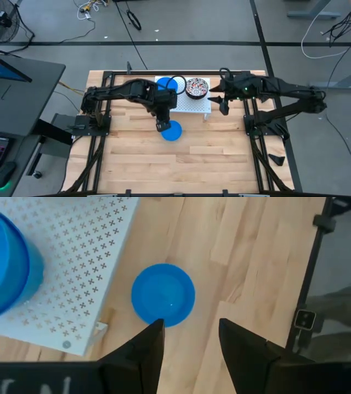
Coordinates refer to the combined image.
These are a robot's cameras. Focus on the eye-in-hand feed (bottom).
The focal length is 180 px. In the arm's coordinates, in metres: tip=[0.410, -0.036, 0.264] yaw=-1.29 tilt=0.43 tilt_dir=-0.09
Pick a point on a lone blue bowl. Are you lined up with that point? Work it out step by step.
Lone blue bowl: pixel (163, 302)
Where the gripper would land: (162, 312)
Gap right in the picture ~ 0.004 m
Gap up in the picture ~ 0.021 m
Picture right, in the arm's axes = (cos(yaw), sin(yaw)) = (cos(-1.29), sin(-1.29)) = (0.277, -0.961)
Picture up, in the arm's axes = (-sin(yaw), cos(yaw)) = (0.961, 0.277)
Move = gap right * picture right + gap up * picture up = 0.004 * (0.277, -0.961) + 0.021 * (0.961, 0.277) = (0.021, 0.002) m
Target = tip + move = (0.410, -0.036) + (0.021, 0.002) = (0.431, -0.034) m
Distance to move = sqrt(0.021**2 + 0.002**2) = 0.021 m
Lined up (within 0.02 m)? 0.021 >= 0.02, so no
